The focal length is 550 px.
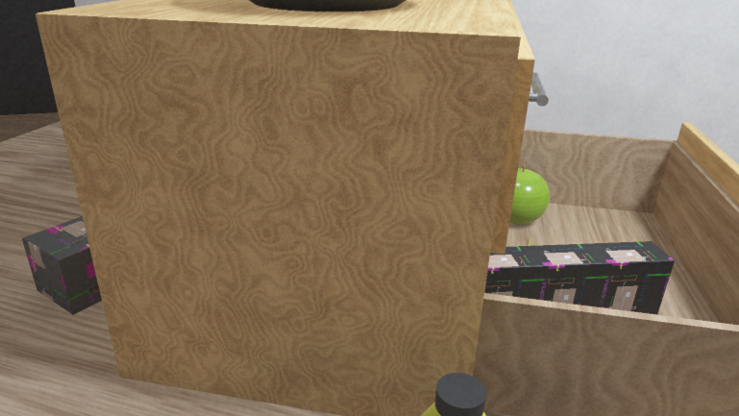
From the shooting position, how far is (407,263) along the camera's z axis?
1.300ft

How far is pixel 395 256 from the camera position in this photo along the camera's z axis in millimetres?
396

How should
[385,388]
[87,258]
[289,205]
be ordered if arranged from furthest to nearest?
[87,258] → [385,388] → [289,205]

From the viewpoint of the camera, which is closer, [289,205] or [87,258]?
[289,205]

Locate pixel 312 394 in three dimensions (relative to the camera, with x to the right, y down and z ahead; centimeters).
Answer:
(-4.8, 15.9, 46.9)

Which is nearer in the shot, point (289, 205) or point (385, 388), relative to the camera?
point (289, 205)

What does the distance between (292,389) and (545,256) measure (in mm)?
259

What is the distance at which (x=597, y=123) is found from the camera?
3.293ft

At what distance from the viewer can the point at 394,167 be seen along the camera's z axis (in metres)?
0.367

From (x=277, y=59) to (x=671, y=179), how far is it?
62.9 cm

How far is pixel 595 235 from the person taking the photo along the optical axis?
0.752 m

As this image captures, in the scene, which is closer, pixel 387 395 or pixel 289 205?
pixel 289 205

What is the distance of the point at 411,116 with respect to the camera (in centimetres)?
35.0

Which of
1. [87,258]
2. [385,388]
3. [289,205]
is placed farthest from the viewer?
[87,258]

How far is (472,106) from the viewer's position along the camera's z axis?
341 millimetres

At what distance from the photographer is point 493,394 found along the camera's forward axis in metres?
0.457

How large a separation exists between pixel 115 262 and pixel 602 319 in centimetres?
38.2

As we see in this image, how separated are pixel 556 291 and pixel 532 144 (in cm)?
34.8

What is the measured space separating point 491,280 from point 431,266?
0.419ft

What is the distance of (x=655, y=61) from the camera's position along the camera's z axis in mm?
937

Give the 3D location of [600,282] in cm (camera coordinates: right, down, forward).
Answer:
(21.4, 7.0, 51.6)

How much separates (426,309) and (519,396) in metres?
0.121

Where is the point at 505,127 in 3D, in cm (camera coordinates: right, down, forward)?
(8.4, -5.0, 34.2)
